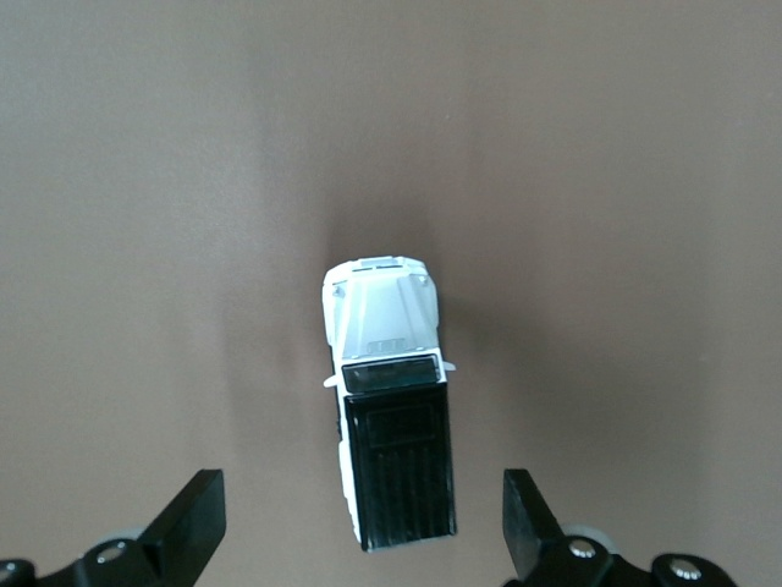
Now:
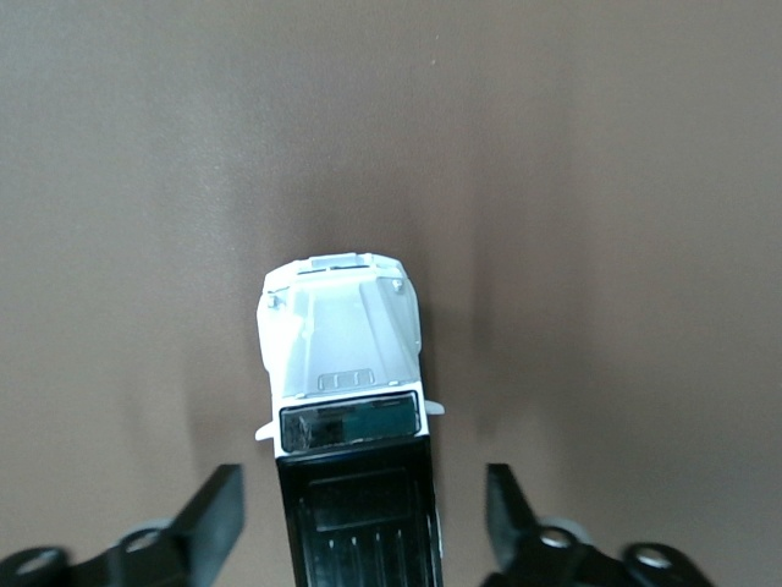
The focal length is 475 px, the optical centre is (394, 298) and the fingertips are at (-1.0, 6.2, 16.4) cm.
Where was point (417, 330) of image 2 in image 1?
[436, 312]
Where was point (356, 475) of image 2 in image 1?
[397, 409]
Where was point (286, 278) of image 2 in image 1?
[344, 273]
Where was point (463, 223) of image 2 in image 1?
[464, 229]
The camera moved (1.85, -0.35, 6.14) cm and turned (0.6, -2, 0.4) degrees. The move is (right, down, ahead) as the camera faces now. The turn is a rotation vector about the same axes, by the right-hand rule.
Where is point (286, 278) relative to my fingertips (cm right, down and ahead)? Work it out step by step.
Match in image 1: (344, 273)
Lens distortion: small
Corrected for the turn = (344, 273) rotated by (-0.6, 2, -0.4) degrees = (361, 278)
Shift in x = 361 - 286 = 75 px
Pixels from centre = 361 - 394 = -33 px
Depth = (focal length · move right - pixels from centre · move ahead) / shift = (475 · 1.85 - (-33) · 6.14) / 75 = (878.75 - (-202.62)) / 75 = 1081.37 / 75 = 14.4 cm
Right of the camera = (x - centre x) · depth / focal length = (286 - 394) · 14.4 / 475 = -3.3 cm
Down from the camera = (y - centre y) · depth / focal length = (278 - 298) · 14.4 / 475 = -0.6 cm
Offset = (right, down, depth) - fingertips = (-3.3, -0.6, 14.4) - (-1.0, 6.2, 16.4) = (-2.3, -6.8, -2.0) cm
Between the fingers? no
